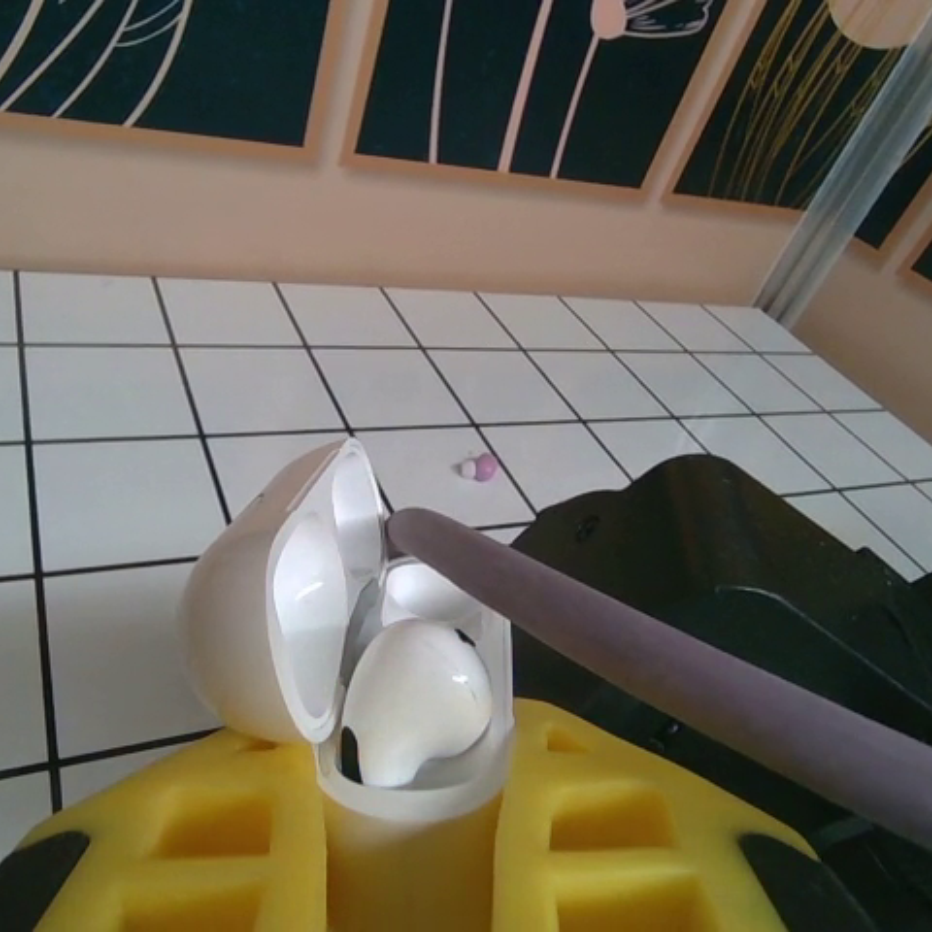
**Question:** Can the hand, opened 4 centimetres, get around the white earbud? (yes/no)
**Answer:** Yes.

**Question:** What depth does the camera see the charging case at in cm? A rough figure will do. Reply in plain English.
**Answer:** It's about 8 centimetres away.

